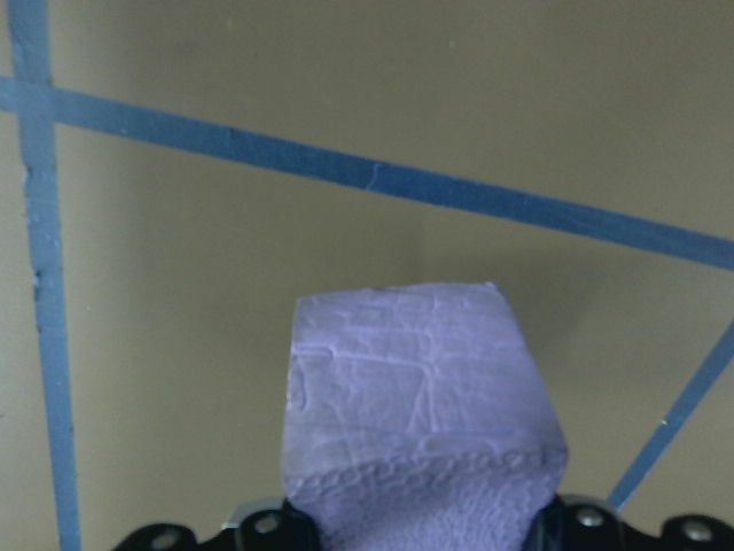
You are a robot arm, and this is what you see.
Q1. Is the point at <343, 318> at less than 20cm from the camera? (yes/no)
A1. yes

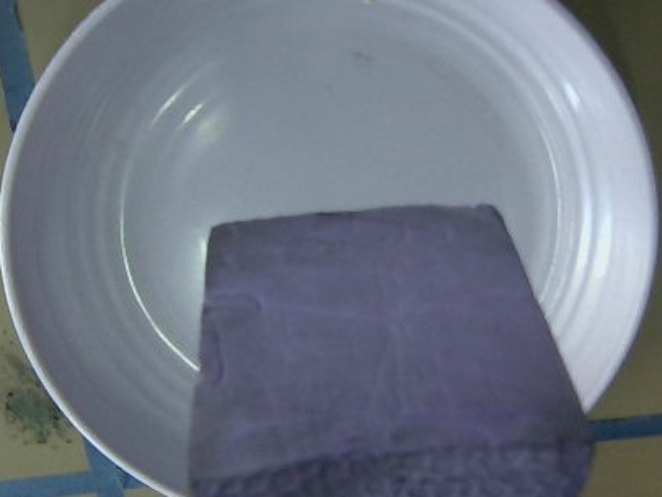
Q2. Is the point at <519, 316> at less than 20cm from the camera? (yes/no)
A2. yes

